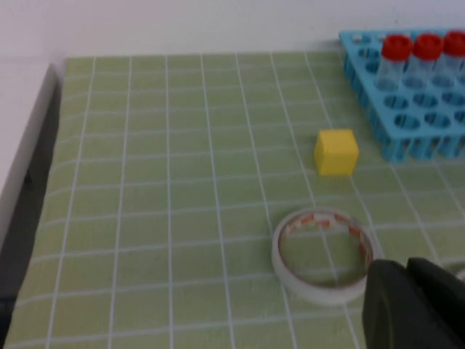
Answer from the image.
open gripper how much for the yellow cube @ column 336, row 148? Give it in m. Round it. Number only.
0.05
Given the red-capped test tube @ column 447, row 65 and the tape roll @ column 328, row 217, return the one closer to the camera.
tape roll
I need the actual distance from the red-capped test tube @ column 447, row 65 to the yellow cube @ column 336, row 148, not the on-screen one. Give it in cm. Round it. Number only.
17
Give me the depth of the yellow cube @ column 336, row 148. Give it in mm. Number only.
465
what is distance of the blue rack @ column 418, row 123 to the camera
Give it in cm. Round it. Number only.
47
